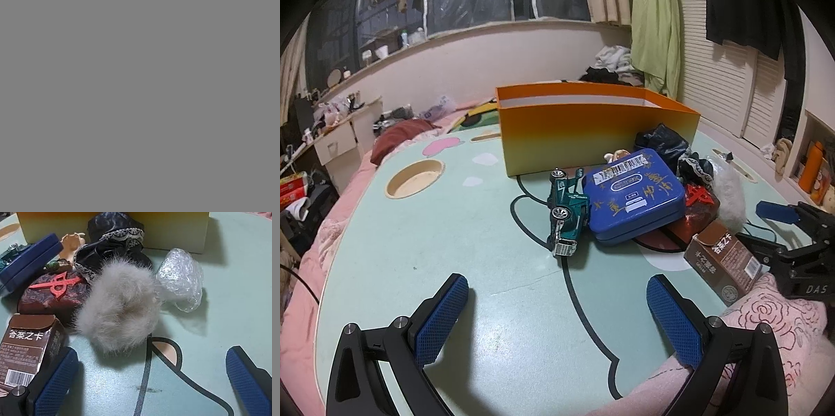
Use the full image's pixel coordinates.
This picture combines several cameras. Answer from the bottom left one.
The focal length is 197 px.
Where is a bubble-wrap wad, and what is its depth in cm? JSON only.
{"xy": [180, 279], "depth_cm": 12.8}
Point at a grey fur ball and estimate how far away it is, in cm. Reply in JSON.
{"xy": [120, 307], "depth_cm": 10.2}
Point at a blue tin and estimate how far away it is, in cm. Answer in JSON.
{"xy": [30, 267], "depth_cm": 13.1}
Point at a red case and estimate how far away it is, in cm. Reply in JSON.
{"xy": [52, 291], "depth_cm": 12.3}
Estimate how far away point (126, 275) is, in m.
0.106
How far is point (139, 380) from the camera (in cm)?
10.7
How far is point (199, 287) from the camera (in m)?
0.129
